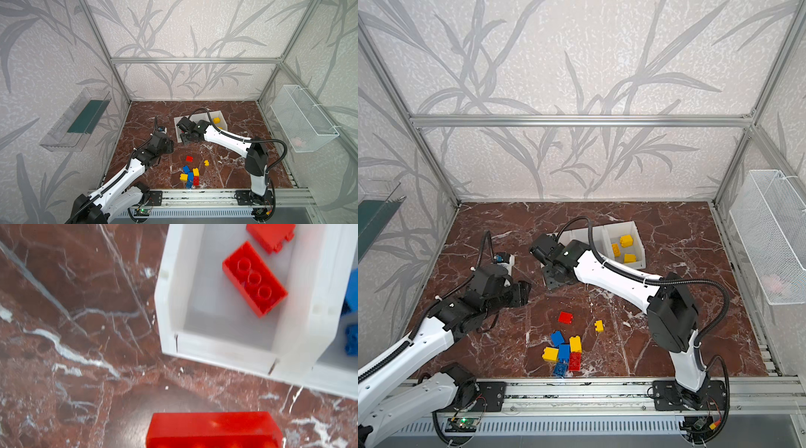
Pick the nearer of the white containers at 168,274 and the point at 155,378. the white containers at 168,274
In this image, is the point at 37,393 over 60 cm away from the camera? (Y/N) N
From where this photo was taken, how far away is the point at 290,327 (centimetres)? 15.7 cm
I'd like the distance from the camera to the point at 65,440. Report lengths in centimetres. 24.8 cm
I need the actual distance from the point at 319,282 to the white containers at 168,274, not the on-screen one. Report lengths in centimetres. 10.7 cm
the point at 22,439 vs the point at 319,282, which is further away the point at 22,439
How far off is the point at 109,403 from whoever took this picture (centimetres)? 24.0 cm
